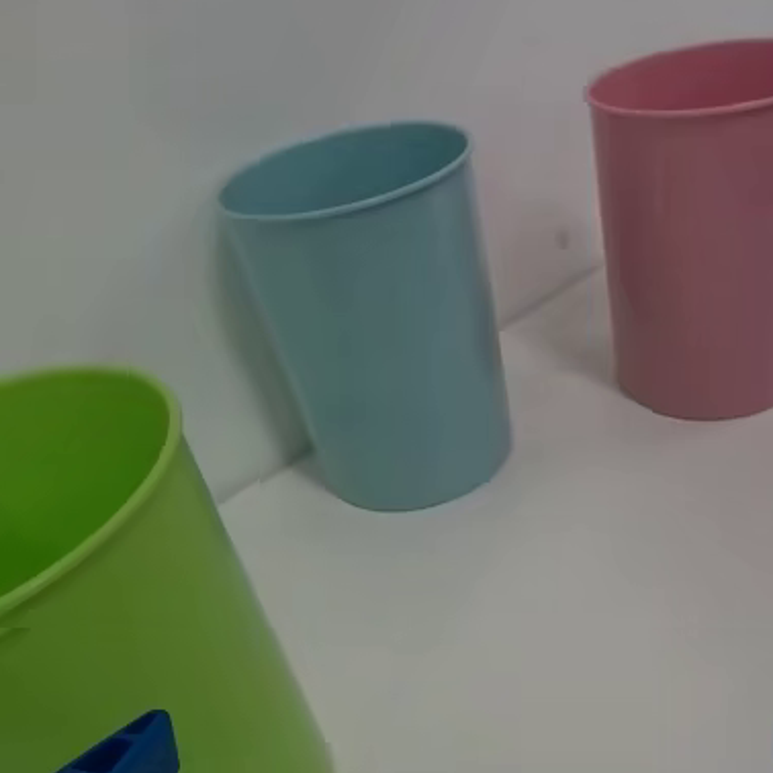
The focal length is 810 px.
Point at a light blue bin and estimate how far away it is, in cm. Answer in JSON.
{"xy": [377, 326], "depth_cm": 49.1}
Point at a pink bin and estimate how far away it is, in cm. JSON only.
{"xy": [714, 232], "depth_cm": 51.6}
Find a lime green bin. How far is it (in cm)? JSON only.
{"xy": [121, 679], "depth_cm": 27.1}
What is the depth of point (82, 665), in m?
0.259
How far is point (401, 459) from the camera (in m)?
0.558
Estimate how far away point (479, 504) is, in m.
0.581
